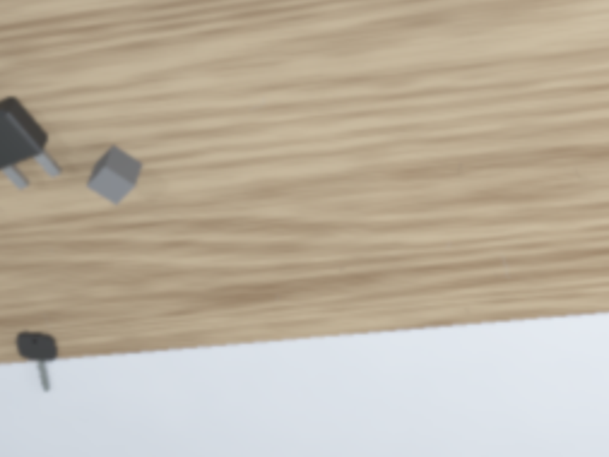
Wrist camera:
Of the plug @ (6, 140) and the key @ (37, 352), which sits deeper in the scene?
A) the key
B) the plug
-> A
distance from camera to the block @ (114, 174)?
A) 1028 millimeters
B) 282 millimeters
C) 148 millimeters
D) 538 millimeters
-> D
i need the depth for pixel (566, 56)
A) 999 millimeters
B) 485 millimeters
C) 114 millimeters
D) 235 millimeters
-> B
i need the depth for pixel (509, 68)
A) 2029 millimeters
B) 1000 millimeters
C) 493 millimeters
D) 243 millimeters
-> C
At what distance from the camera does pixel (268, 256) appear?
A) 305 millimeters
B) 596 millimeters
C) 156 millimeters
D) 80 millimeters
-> B
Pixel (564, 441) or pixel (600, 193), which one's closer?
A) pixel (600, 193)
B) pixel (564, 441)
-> A
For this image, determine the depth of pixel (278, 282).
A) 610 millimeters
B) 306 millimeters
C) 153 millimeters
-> A
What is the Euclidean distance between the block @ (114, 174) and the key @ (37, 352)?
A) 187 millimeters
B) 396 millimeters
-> A
